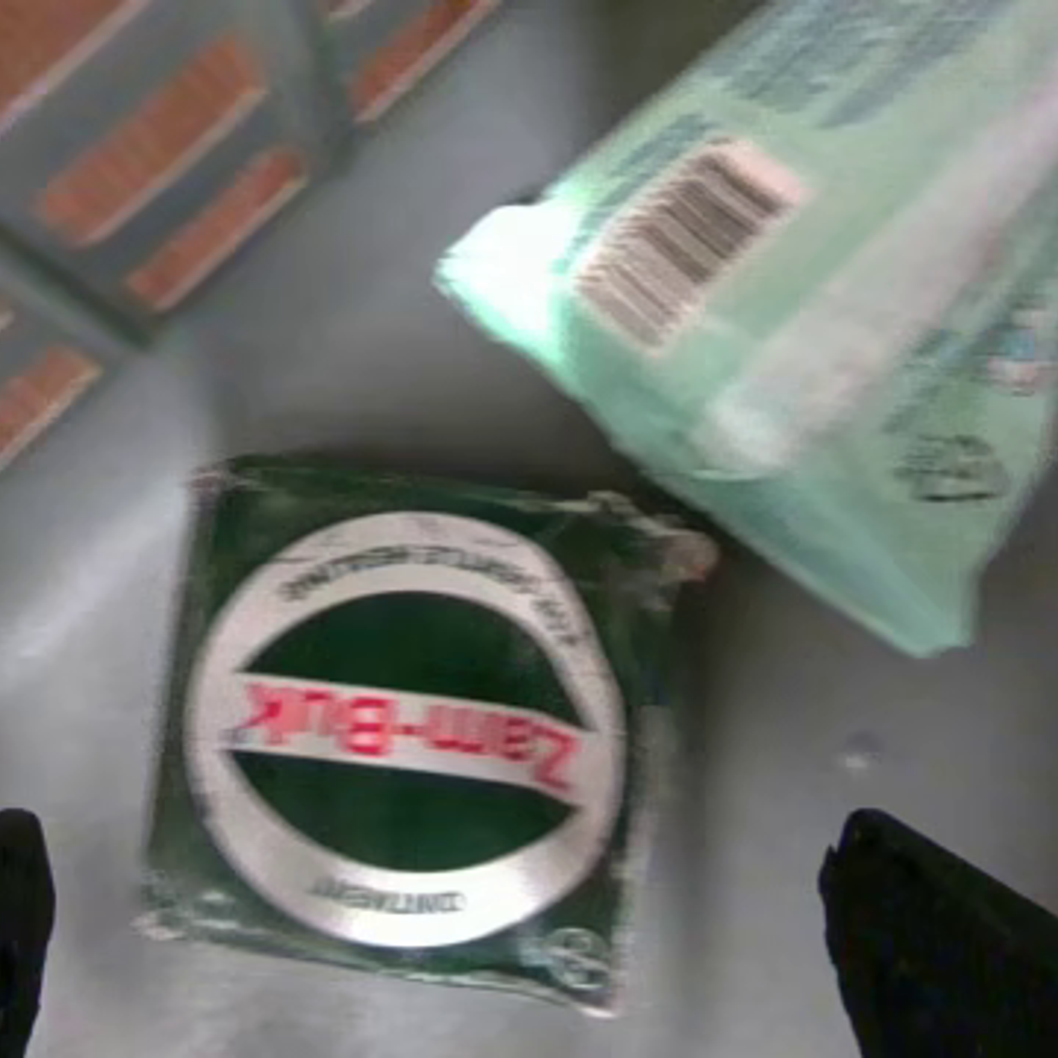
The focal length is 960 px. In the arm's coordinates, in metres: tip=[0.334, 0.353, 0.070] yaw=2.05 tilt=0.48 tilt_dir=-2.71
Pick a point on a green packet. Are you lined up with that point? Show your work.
Green packet: pixel (412, 759)
Going straight down, the gripper lands at: (417, 801)
Gap right in the picture ≈ 0.000 m
Gap up in the picture ≈ 0.006 m
Picture right, in the arm's axes = (cos(yaw), sin(yaw)) = (cos(2.05), sin(2.05)) = (-0.461, 0.887)
Picture up, in the arm's axes = (-sin(yaw), cos(yaw)) = (-0.887, -0.461)
Move = gap right · picture right + gap up · picture up = 0.000 · (-0.461, 0.887) + 0.006 · (-0.887, -0.461) = (-0.005, -0.003) m
New position = tip + move = (0.334, 0.353) + (-0.005, -0.003) = (0.329, 0.350) m
Distance to move = √((-0.005)² + (-0.003)²) = 0.006 m
Lined up (within 0.02 m)? 0.006 < 0.02, so yes
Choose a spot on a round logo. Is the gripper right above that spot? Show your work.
Round logo: pixel (360, 733)
Going straight down, the gripper lands at: (417, 801)
Gap right in the picture ≈ -0.007 m
Gap up in the picture ≈ 0.008 m
Picture right, in the arm's axes = (cos(yaw), sin(yaw)) = (cos(2.05), sin(2.05)) = (-0.461, 0.887)
Picture up, in the arm's axes = (-sin(yaw), cos(yaw)) = (-0.887, -0.461)
Move = gap right · picture right + gap up · picture up = -0.007 · (-0.461, 0.887) + 0.008 · (-0.887, -0.461) = (-0.004, -0.010) m
New position = tip + move = (0.334, 0.353) + (-0.004, -0.010) = (0.330, 0.343) m
Distance to move = √((-0.004)² + (-0.010)²) = 0.011 m
Lined up (within 0.02 m)? 0.011 < 0.02, so yes
